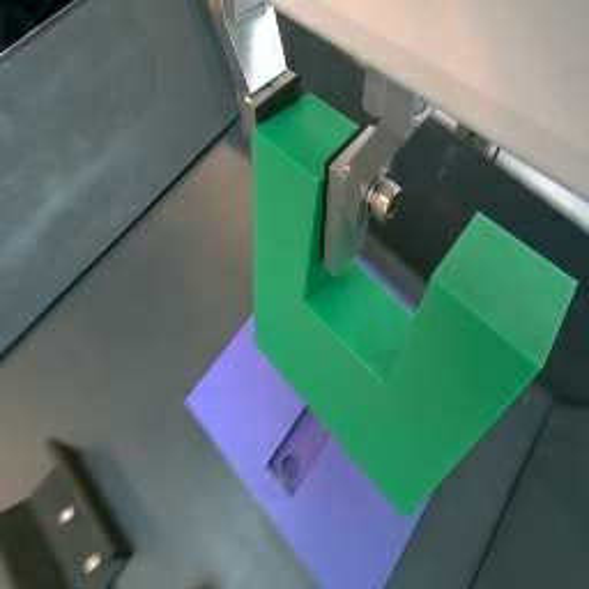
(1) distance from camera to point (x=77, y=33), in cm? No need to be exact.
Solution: 48 centimeters.
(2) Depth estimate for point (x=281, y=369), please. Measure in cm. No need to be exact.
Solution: 19 centimeters.
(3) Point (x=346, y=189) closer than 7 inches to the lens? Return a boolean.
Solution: True
